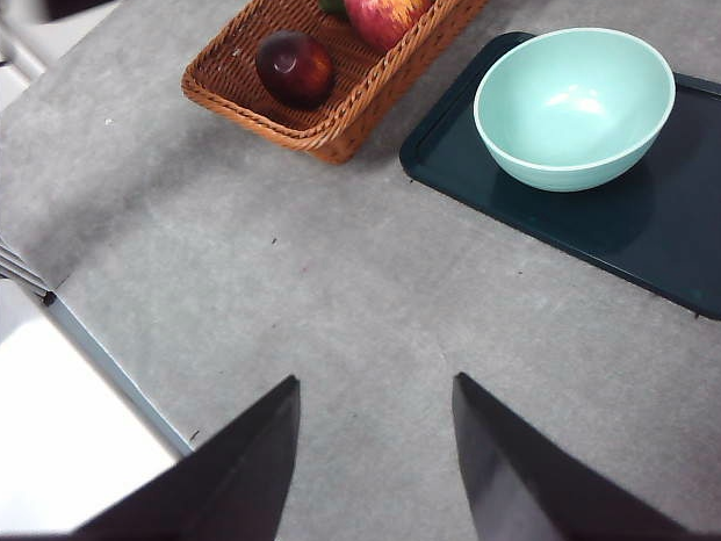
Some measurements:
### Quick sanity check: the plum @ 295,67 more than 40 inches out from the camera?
no

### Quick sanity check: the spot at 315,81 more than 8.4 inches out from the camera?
yes

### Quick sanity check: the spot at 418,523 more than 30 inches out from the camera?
no

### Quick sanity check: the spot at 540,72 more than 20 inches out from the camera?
no

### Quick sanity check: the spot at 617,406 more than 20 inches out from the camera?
no

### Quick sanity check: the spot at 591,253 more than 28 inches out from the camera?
no

